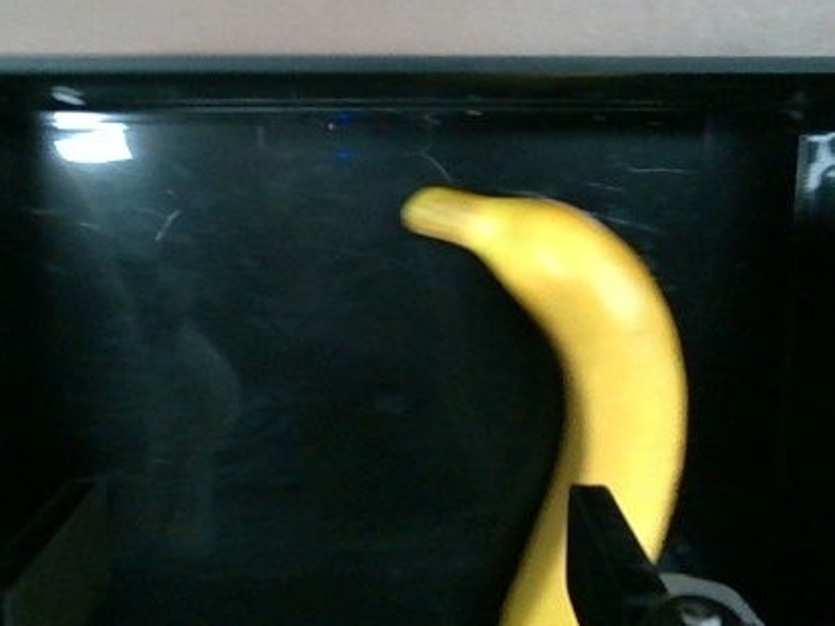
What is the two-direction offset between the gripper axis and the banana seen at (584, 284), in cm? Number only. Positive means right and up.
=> (7.4, 3.7)
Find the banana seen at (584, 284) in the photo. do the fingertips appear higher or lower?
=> lower
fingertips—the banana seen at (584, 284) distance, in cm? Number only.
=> 12.4
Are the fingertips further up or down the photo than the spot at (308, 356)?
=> down
